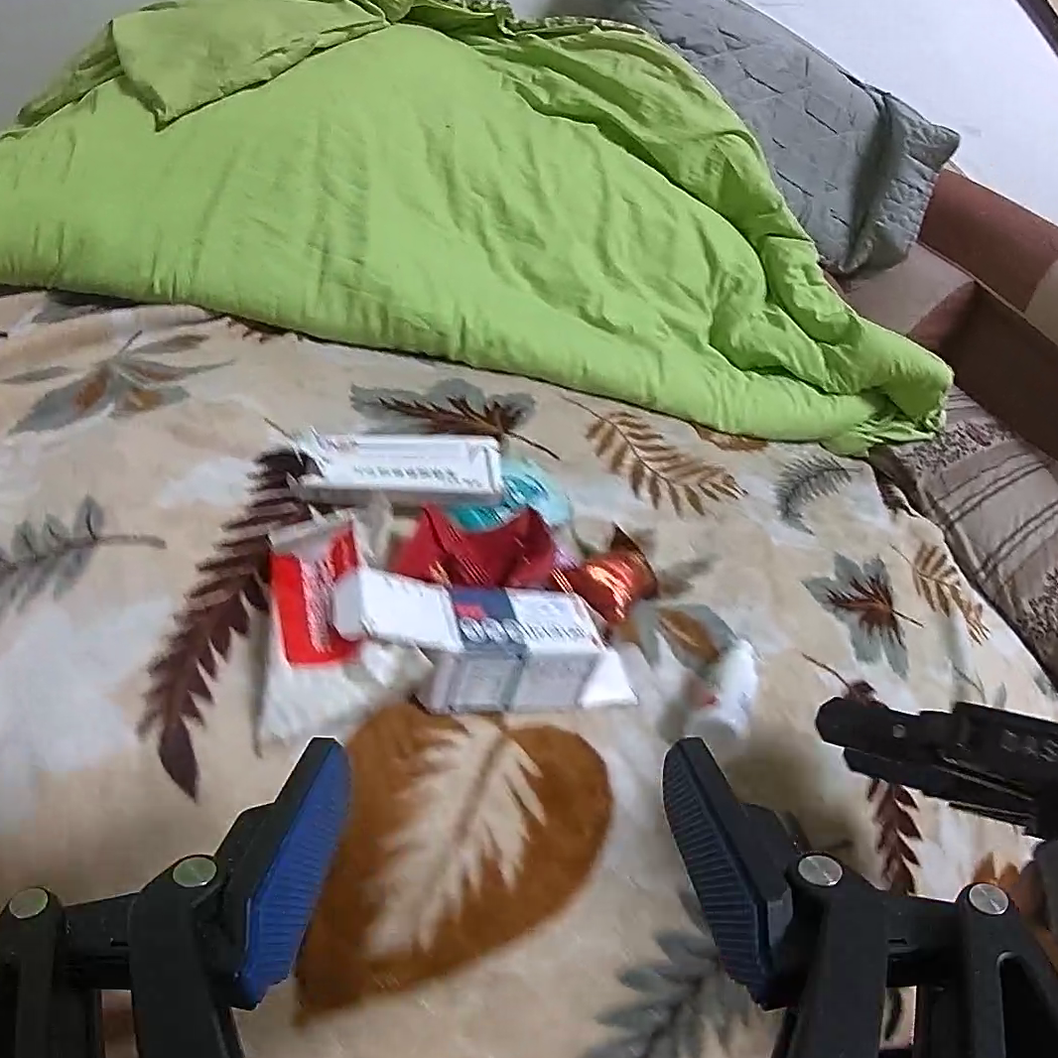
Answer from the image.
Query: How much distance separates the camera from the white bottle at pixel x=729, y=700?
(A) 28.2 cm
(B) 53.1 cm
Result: A
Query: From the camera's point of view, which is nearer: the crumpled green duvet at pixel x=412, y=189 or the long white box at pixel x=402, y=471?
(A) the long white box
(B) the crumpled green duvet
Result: A
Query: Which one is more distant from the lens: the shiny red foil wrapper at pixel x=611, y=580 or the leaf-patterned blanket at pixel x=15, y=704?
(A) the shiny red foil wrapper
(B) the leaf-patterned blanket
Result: A
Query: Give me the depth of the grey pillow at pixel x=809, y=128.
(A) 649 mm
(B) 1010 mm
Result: A
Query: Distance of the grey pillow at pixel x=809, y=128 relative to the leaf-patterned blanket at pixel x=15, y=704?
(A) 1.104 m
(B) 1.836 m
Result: A
